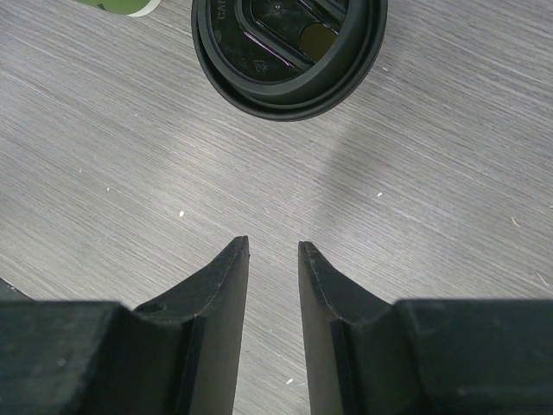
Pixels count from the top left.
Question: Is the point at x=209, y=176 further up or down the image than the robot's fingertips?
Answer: up

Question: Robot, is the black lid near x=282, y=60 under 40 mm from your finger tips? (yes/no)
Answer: no

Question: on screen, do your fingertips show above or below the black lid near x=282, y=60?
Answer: below

